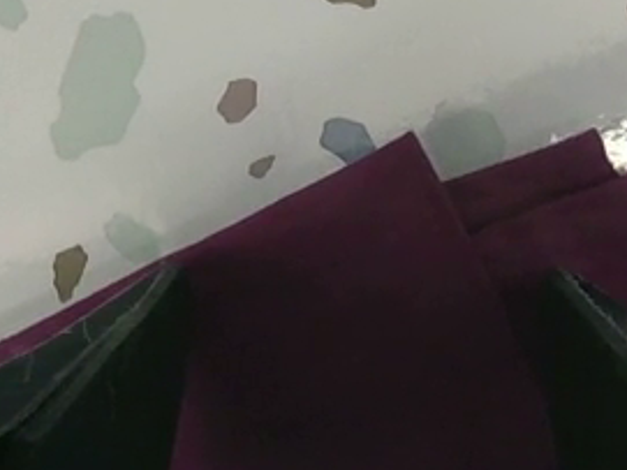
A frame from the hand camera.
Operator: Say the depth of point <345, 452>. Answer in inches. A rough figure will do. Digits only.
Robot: 6
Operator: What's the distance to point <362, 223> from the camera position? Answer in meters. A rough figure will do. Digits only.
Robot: 0.15
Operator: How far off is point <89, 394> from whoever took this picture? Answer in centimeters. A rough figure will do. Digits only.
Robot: 10
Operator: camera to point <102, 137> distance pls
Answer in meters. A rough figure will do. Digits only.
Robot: 0.17
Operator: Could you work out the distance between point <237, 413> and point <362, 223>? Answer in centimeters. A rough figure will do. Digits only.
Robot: 4
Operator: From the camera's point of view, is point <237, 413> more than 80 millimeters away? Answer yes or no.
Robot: yes
